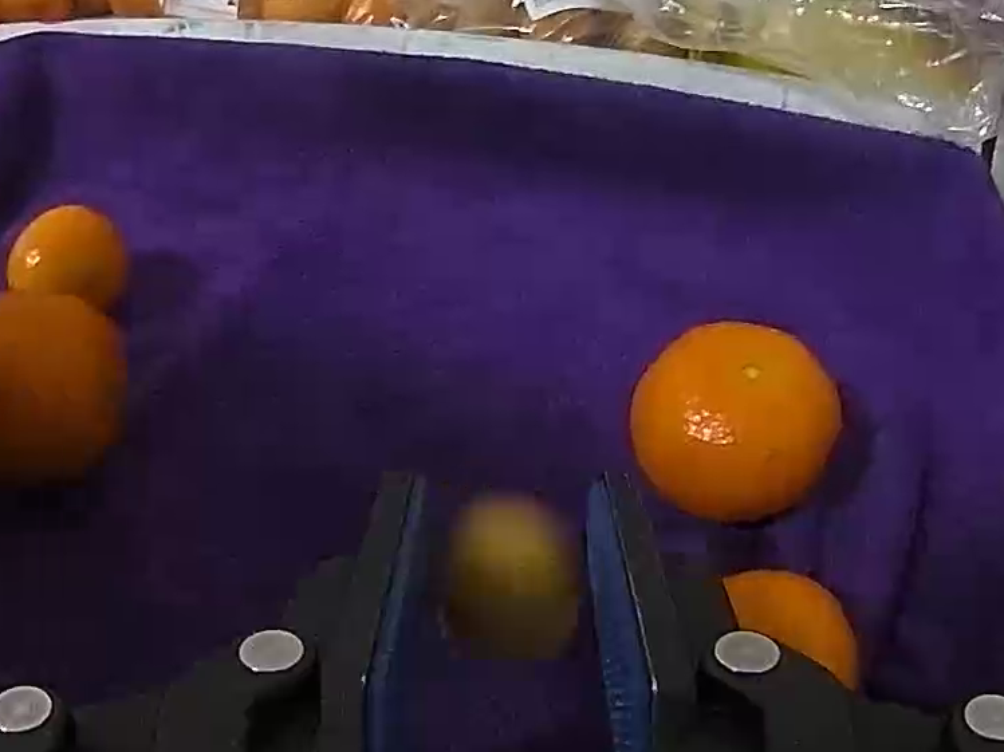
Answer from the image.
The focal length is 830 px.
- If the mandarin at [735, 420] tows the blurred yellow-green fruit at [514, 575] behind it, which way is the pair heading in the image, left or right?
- Right.
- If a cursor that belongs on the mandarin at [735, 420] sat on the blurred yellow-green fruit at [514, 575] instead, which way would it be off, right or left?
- Left.
